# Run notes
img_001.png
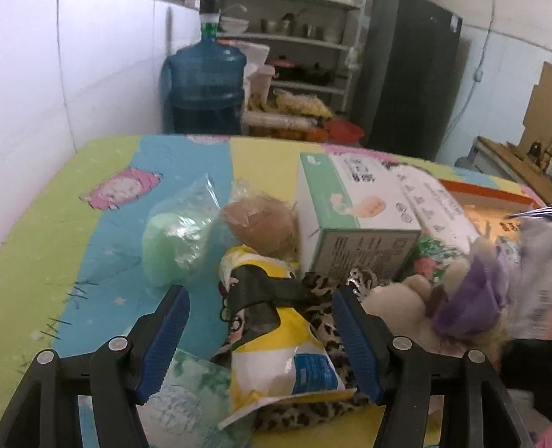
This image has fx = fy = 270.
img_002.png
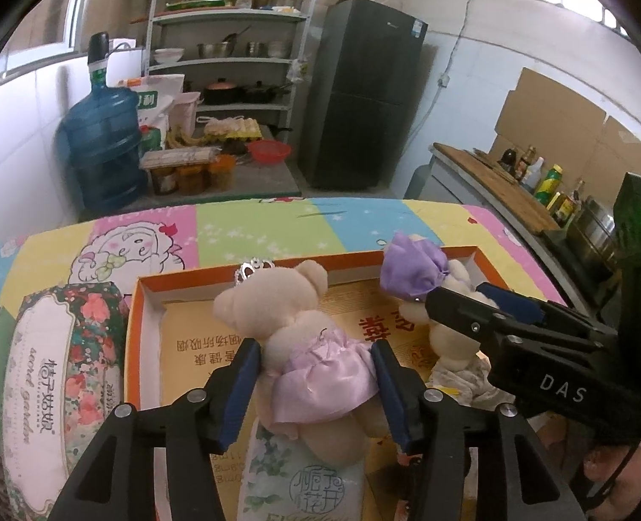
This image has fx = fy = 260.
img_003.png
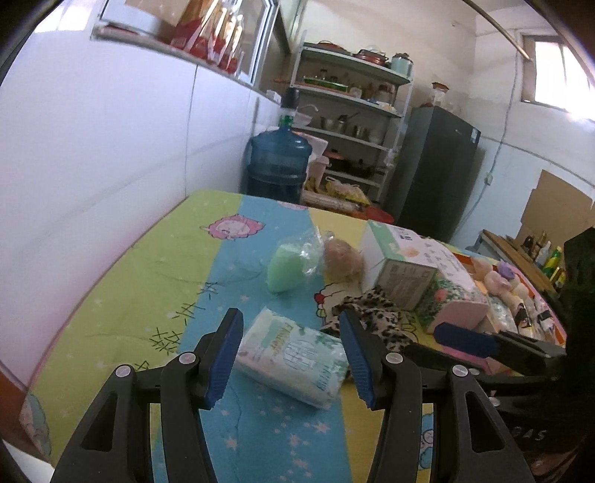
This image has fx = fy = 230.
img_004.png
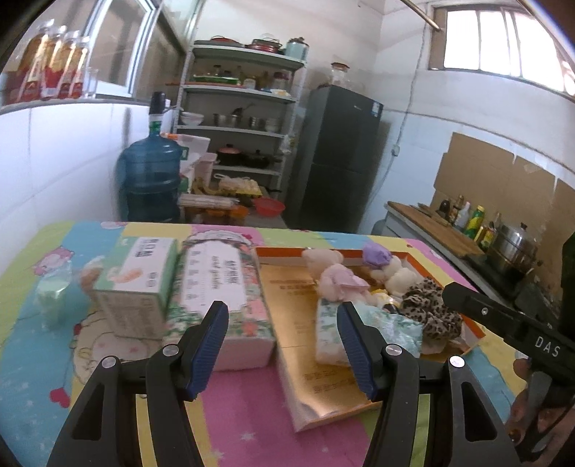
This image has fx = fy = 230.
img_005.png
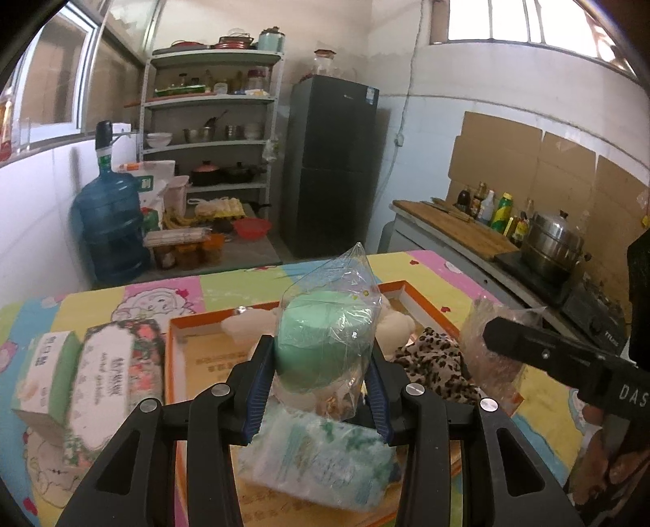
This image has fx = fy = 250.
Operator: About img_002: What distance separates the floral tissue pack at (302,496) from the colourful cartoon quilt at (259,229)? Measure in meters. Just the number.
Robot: 0.217
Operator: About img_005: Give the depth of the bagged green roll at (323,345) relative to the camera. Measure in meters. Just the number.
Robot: 0.088
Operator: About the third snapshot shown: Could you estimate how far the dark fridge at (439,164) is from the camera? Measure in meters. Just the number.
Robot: 1.574
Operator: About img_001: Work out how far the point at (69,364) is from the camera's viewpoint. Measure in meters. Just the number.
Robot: 0.058
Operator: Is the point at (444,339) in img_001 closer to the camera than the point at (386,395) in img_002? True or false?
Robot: false
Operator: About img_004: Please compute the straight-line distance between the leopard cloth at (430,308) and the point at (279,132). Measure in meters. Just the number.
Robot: 2.162
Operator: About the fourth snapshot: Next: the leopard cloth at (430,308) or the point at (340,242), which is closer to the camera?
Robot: leopard cloth at (430,308)
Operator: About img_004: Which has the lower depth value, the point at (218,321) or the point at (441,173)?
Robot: point at (218,321)
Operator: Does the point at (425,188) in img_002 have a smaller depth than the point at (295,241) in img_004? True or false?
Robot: false
